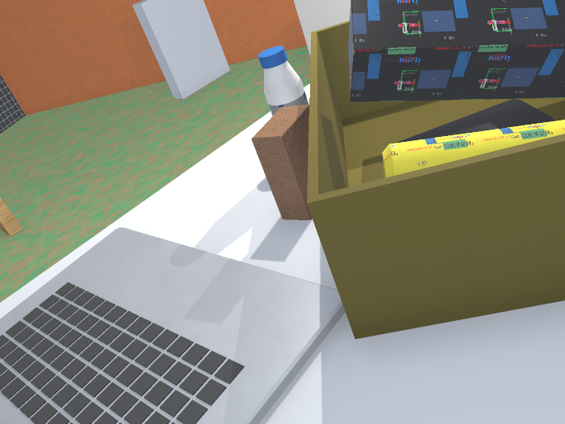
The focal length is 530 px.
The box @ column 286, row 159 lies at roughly 19.2 inches from the camera.
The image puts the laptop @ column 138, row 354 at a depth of 16.7 inches.
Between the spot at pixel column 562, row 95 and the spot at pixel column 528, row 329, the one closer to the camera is the spot at pixel column 528, row 329.
